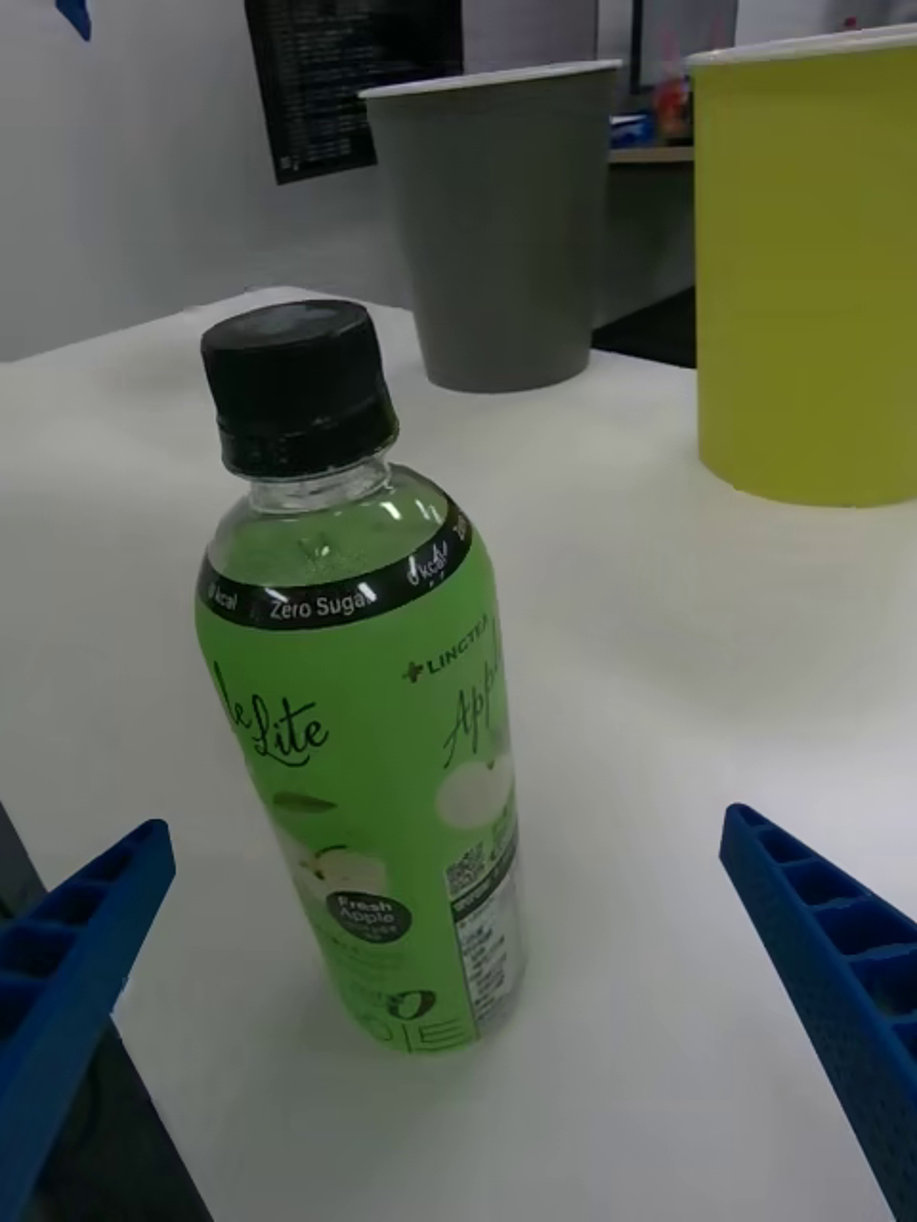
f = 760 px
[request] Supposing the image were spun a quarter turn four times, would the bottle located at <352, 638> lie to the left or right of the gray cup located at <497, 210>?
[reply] left
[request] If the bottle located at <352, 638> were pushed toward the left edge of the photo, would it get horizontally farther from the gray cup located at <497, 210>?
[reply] yes
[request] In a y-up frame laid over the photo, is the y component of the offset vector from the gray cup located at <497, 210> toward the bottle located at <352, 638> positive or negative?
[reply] negative
